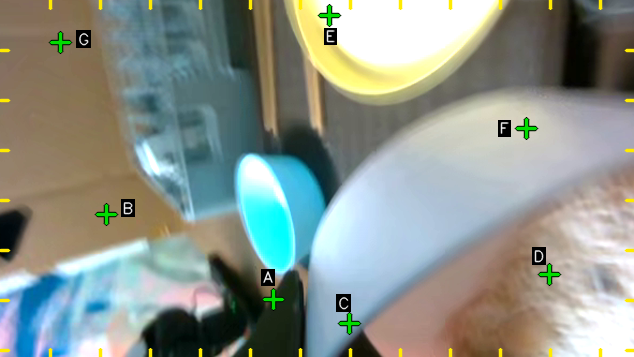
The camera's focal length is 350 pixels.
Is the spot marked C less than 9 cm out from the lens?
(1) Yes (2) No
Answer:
(1)
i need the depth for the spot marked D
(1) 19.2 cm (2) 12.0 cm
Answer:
(2)
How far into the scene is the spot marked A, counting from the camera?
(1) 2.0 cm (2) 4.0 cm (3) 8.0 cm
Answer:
(3)
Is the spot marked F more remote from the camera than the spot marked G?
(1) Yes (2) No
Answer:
(2)
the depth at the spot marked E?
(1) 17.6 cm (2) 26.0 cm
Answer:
(2)
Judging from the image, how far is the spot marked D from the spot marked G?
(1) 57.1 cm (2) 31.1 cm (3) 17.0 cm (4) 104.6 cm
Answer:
(4)
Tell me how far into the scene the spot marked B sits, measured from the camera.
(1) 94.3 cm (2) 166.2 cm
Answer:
(1)
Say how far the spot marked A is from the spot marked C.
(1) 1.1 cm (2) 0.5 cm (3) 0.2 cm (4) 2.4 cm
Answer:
(4)
